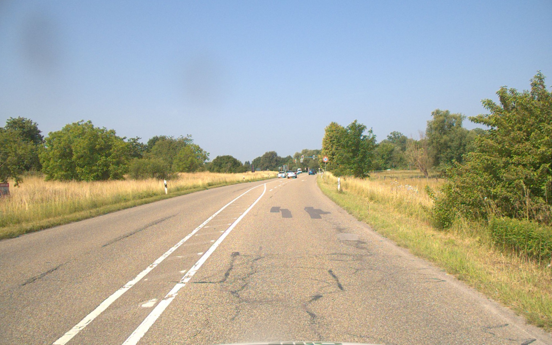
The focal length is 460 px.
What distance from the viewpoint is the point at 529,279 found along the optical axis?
6.73m

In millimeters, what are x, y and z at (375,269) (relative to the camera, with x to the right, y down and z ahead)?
(1498, 1508, 7356)

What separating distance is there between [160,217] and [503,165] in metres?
10.2

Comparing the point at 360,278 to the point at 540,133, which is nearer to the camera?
the point at 360,278

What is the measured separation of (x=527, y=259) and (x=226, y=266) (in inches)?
213

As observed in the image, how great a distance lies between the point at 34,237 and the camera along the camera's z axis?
424 inches

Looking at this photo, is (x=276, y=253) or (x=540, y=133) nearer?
(x=276, y=253)

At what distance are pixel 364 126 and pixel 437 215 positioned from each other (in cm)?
3637

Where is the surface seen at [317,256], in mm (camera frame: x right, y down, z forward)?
(671, 1497, 8420)

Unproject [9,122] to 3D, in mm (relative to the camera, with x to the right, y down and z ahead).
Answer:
(-44229, -7257, 75602)

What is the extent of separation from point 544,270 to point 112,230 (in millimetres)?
9584

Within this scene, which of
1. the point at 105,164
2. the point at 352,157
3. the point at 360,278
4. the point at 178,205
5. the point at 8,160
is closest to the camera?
the point at 360,278

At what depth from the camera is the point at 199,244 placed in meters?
9.70

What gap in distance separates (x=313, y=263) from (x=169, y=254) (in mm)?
2716

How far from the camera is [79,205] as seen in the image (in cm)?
1955

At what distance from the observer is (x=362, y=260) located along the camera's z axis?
26.8 ft

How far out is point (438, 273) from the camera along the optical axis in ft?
23.4

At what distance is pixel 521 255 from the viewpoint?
864 cm

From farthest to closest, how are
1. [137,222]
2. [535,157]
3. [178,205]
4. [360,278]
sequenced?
[178,205] → [137,222] → [535,157] → [360,278]

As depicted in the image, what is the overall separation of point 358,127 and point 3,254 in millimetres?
42020

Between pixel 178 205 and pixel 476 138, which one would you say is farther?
pixel 178 205

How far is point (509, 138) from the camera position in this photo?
414 inches

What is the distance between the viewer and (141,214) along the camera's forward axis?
1656 centimetres
